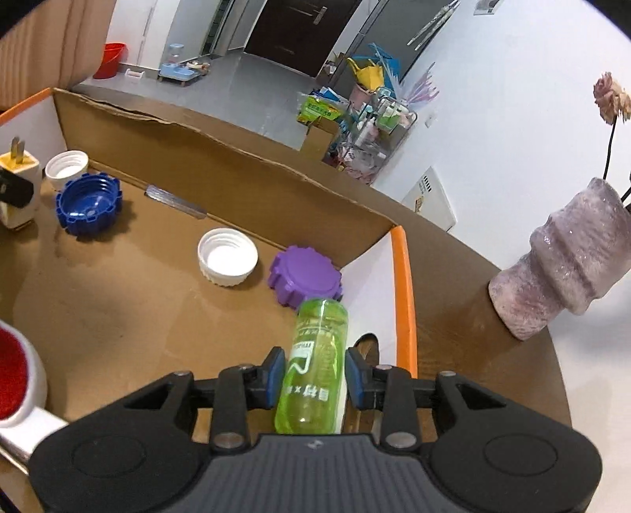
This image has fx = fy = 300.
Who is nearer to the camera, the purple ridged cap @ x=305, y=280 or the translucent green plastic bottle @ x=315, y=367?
Pretty sure it's the translucent green plastic bottle.

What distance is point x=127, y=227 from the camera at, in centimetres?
Around 18.0 cm.

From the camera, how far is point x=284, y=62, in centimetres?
Somewhere near 340.5 cm.

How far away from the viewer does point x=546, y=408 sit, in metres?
I'd estimate 0.298 m.

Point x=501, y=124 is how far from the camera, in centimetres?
Approximately 79.2 cm.

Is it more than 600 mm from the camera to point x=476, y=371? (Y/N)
N

